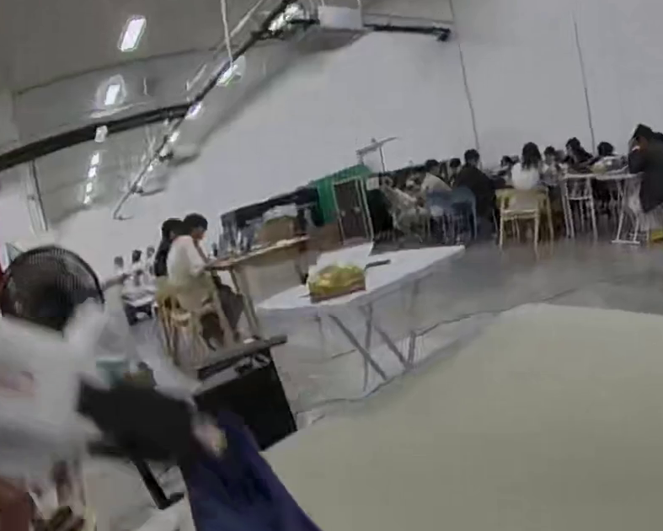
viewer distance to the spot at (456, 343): 1.40m
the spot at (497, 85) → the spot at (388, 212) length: 3.04m
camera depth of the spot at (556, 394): 0.92m
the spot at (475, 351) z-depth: 1.29m
